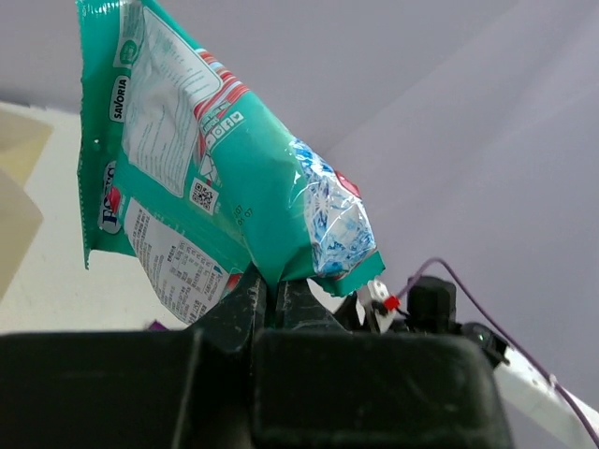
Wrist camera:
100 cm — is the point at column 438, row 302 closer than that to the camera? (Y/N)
Y.
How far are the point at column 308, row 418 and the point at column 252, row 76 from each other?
74.8 cm.
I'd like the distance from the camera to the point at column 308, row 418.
3.0 cm.
